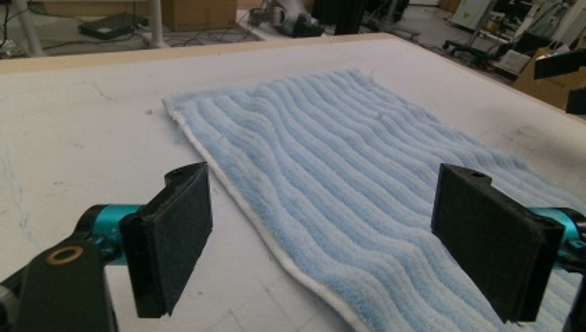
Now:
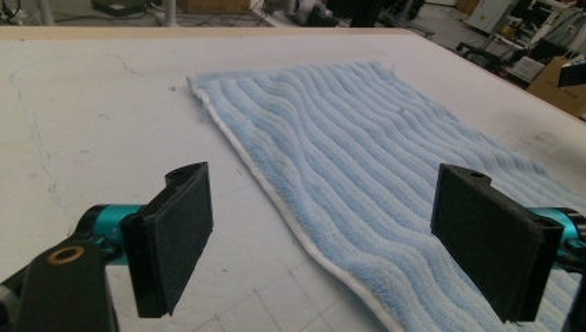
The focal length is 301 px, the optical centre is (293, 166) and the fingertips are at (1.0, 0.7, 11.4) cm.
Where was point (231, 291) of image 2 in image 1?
[207, 313]
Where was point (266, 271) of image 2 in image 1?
[242, 291]
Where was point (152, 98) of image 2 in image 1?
[128, 124]
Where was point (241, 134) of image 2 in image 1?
[217, 153]
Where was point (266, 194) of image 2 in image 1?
[242, 211]
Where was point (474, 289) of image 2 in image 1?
[458, 292]
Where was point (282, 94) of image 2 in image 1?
[258, 109]
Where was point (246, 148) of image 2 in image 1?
[222, 167]
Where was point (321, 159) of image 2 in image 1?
[298, 172]
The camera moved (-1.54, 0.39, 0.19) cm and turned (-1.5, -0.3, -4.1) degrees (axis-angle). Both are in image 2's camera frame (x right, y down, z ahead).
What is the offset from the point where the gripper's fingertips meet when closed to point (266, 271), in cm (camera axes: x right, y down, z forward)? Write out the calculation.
Match in image 1: (242, 291)
Lens distortion: small
Without the rotation = (242, 291) rotated by (1.5, 0.3, 4.1) degrees = (236, 278)
Shift in x = 236 - 266 = -30 px
Pixels from centre = 236 - 293 = -57 px
Depth = (focal length · move right - pixels from centre · move ahead) / shift = (301 · (-1.54) - (-57) · 0.19) / (-30) = (-463.54 - (-10.83)) / (-30) = -452.71 / (-30) = 15.1 cm
Right of the camera = (x - centre x) · depth / focal length = (266 - 293) · 15.1 / 301 = -1.4 cm
Down from the camera = (y - centre y) · depth / focal length = (271 - 166) · 15.1 / 301 = 5.3 cm
Offset = (right, down, depth) - fingertips = (-1.4, 5.3, 15.1) - (1.0, 0.7, 11.4) = (-2.4, 4.6, 3.7) cm
Is that point where the fingertips would close? no
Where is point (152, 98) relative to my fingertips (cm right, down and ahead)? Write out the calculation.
Match in image 1: (128, 124)
Lens distortion: small
Without the rotation = (128, 124) rotated by (1.5, 0.3, 4.1) degrees = (133, 104)
Shift in x = 133 - 152 = -19 px
Pixels from centre = 133 - 293 = -160 px
Depth = (focal length · move right - pixels from centre · move ahead) / shift = (301 · (-1.54) - (-160) · 0.19) / (-19) = (-463.54 - (-30.4)) / (-19) = -433.14 / (-19) = 22.8 cm
Right of the camera = (x - centre x) · depth / focal length = (152 - 293) · 22.8 / 301 = -10.7 cm
Down from the camera = (y - centre y) · depth / focal length = (98 - 166) · 22.8 / 301 = -5.2 cm
Offset = (right, down, depth) - fingertips = (-10.7, -5.2, 22.8) - (1.0, 0.7, 11.4) = (-11.7, -5.9, 11.4) cm
Is that point where the fingertips would close? no
